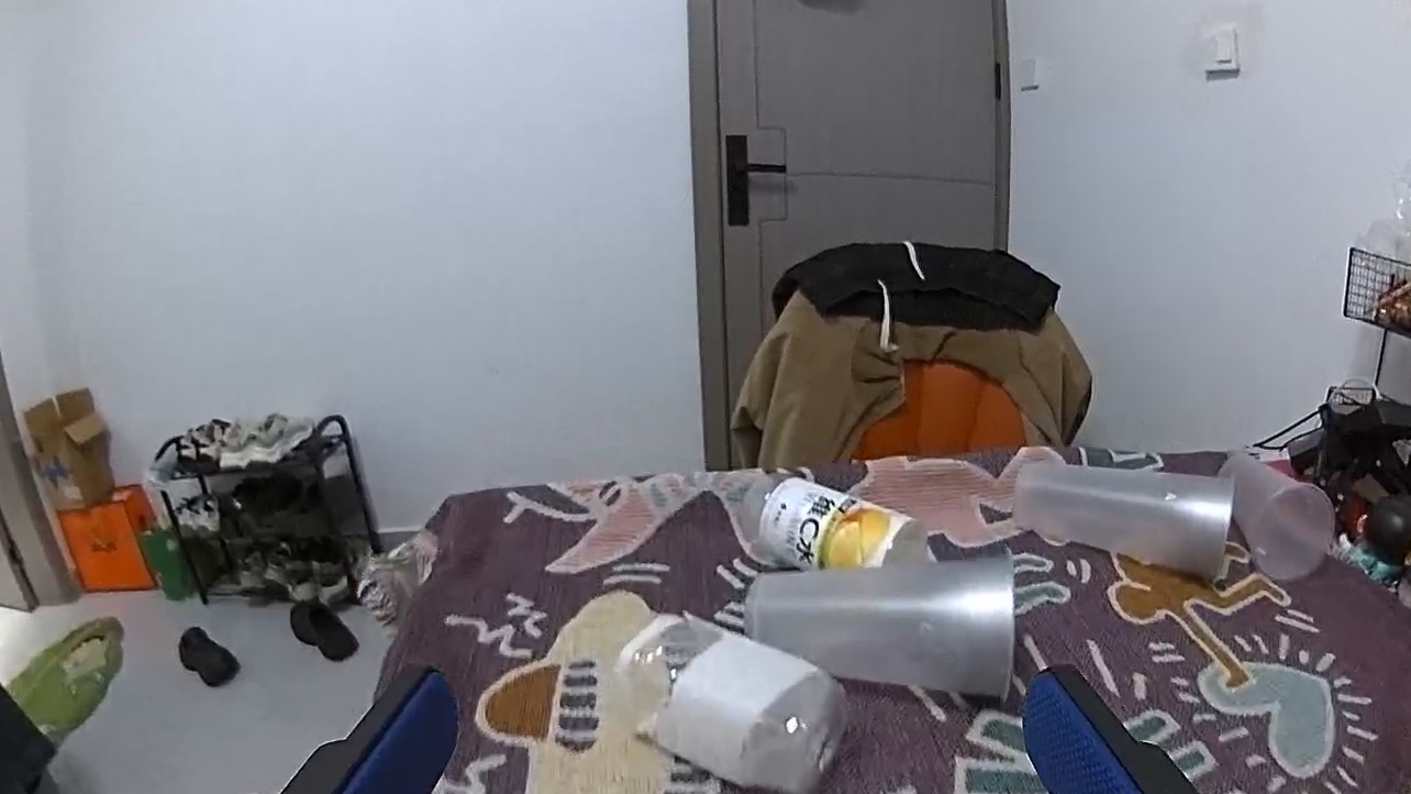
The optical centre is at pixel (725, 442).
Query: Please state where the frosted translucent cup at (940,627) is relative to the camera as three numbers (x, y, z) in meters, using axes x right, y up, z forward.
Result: [0.108, -0.083, 0.341]
